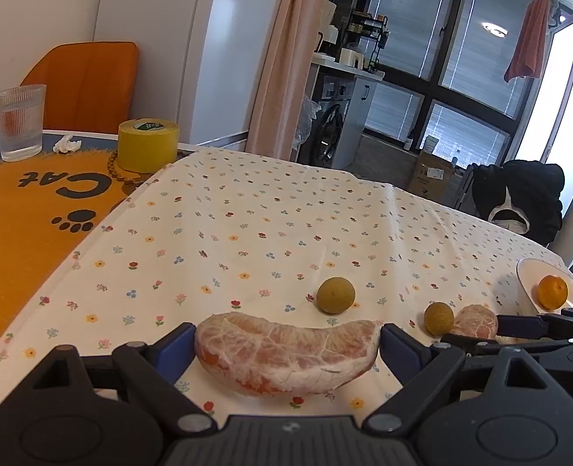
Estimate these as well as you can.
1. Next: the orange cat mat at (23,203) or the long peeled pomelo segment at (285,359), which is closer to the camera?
The long peeled pomelo segment
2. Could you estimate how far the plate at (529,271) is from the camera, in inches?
12 inches
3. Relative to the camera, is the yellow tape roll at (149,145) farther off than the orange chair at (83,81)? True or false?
False
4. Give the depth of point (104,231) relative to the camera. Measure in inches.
9 inches
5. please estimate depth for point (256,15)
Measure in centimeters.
85 centimeters
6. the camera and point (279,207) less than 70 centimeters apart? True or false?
True
